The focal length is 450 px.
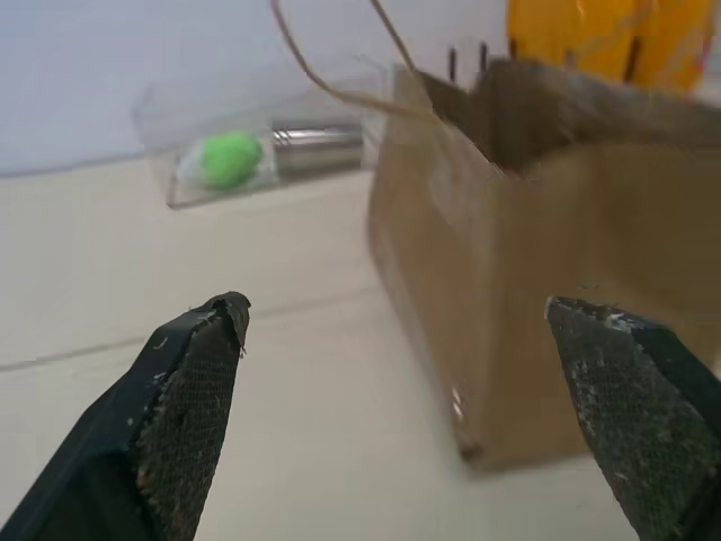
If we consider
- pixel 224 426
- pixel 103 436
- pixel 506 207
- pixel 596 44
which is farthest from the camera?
pixel 596 44

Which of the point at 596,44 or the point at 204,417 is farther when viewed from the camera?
the point at 596,44

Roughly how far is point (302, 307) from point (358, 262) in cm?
6.1

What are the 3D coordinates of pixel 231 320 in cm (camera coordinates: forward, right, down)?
(9.0, -2.6, 1.0)

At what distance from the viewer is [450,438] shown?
8.20 inches

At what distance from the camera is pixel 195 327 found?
0.08 meters

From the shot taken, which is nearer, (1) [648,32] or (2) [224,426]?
(2) [224,426]

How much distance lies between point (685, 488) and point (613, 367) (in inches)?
0.82

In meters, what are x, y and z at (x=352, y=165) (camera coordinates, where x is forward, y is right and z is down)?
(0.484, -0.010, -0.116)

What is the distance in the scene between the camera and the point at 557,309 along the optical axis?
96 mm

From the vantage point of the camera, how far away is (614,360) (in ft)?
0.25

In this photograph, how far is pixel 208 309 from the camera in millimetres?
86

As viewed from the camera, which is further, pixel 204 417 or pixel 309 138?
pixel 309 138

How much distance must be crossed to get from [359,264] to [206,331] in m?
0.26

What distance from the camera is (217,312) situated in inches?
3.34

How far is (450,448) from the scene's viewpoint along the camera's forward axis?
204mm

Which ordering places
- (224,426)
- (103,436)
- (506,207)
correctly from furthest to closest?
(506,207)
(224,426)
(103,436)

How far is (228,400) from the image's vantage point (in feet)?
0.28

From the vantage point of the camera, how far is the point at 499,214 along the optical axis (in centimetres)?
15.0

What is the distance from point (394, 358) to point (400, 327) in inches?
1.12

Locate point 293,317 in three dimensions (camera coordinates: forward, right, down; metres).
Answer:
(0.298, -0.045, 0.030)

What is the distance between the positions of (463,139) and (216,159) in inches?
14.14
